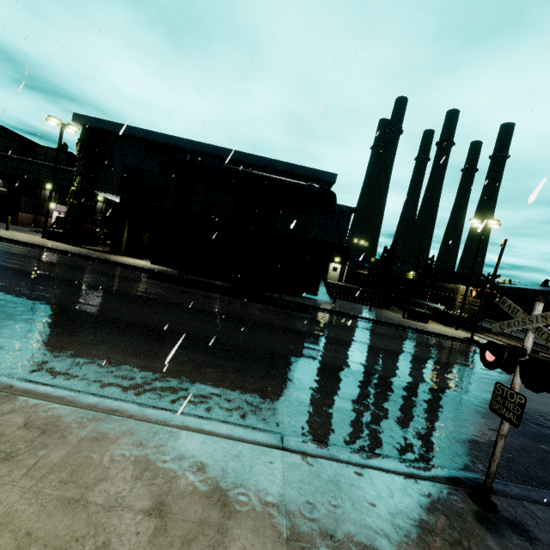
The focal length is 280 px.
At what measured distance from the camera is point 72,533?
2326mm

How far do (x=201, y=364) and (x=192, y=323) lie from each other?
3429mm

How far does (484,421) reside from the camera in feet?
23.3

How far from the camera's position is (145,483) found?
2.94m

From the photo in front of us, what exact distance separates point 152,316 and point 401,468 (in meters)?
8.44

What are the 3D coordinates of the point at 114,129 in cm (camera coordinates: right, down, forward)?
(-1301, -1183, 2233)

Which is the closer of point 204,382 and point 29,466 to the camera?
point 29,466

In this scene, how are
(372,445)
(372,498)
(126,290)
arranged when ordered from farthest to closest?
(126,290) → (372,445) → (372,498)

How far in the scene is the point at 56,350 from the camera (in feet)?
19.2

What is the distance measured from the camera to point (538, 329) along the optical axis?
3479mm

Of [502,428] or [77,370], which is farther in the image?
[77,370]

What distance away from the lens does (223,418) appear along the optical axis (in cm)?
480

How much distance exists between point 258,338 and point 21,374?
6423 mm

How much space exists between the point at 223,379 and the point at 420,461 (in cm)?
409

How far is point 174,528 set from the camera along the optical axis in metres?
2.55

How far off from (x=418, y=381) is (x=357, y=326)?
7.98 metres

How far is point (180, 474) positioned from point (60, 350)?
4506 mm

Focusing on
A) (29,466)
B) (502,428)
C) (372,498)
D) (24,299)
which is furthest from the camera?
(24,299)

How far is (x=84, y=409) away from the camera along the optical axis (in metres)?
3.85

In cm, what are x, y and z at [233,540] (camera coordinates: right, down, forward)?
(-39, 247, 256)

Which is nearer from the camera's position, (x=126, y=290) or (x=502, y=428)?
(x=502, y=428)

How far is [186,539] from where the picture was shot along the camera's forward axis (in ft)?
8.13

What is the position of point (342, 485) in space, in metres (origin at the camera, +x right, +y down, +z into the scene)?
(0.87, 2.70, 3.53)
